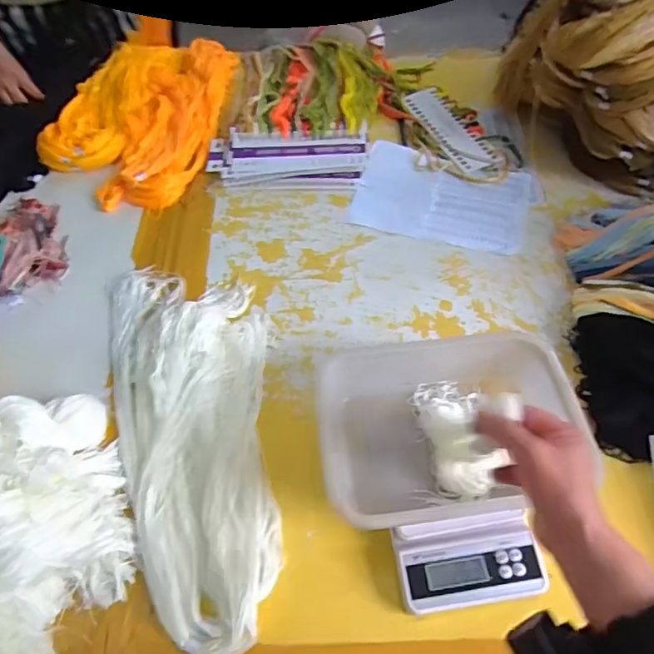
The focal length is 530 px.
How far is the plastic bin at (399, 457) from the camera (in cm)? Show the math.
Endpoints: (320, 452), (585, 412)
Actual span ≈ 30.3 cm
Span in the image = sqrt((585 - 320)^2 + (452 - 412)^2) = 268 px
Depth = focal length * actual span / span in the image = 530 * 30.3 / 268 = 59.9 cm
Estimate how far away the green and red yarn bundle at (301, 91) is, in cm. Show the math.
Endpoints: (231, 88), (380, 87)
Actual span ≈ 30.6 cm
Span in the image = sqrt((380 - 231)^2 + (88 - 87)^2) = 149 px
Depth = focal length * actual span / span in the image = 530 * 30.6 / 149 = 108.8 cm
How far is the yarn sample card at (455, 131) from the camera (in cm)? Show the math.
Endpoints: (415, 91), (496, 171)
Actual span ≈ 22.0 cm
Span in the image = sqrt((496 - 415)^2 + (171 - 91)^2) = 114 px
Depth = focal length * actual span / span in the image = 530 * 22.0 / 114 = 102.3 cm
